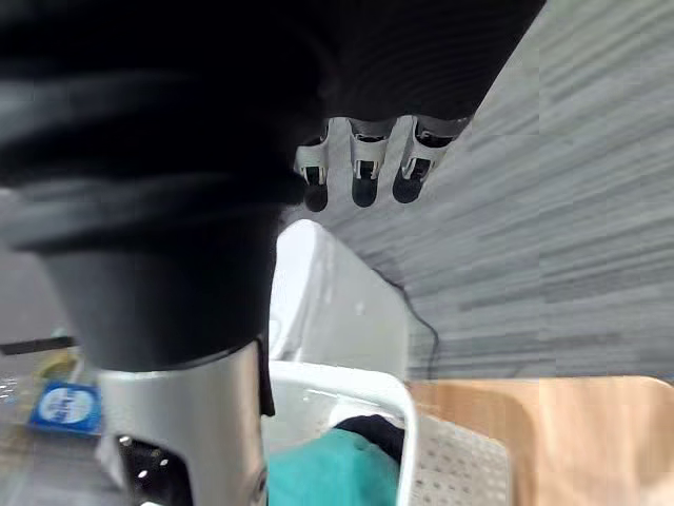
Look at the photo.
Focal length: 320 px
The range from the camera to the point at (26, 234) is 5.7 cm.
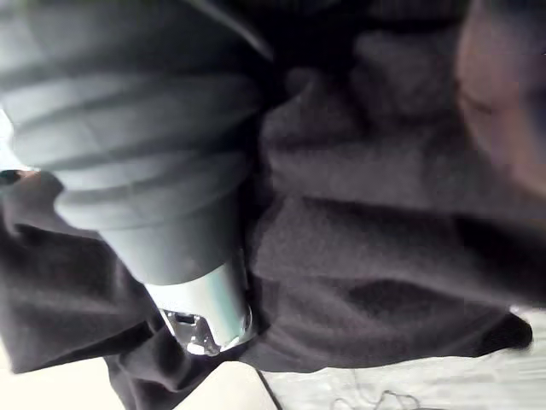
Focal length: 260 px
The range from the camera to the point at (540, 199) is 10.0 cm.
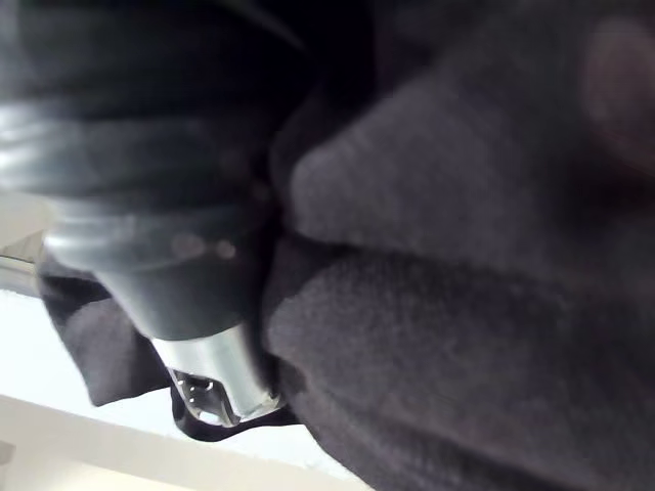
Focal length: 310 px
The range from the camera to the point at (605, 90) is 9.3 cm.
